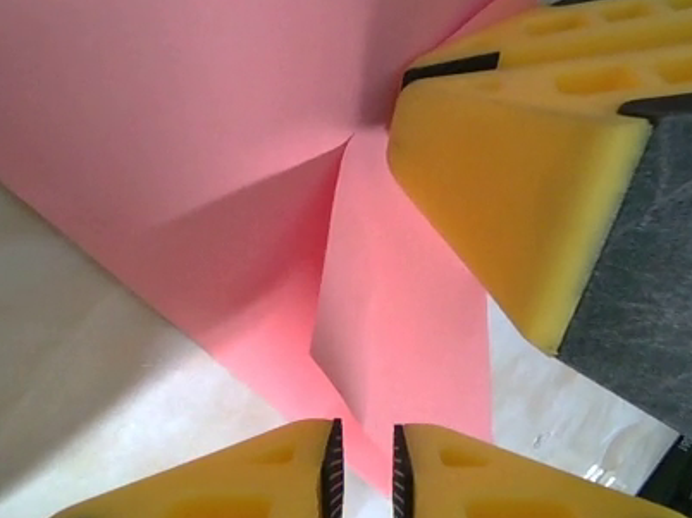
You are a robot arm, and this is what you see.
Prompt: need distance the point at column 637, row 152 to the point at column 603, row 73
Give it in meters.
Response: 0.02 m.

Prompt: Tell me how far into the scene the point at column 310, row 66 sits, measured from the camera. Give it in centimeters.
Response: 10 cm.

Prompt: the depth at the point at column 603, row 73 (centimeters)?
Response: 9 cm.

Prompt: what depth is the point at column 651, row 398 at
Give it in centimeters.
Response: 10 cm.

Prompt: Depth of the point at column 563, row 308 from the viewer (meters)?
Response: 0.09 m.

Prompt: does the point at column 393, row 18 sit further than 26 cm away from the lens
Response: No.

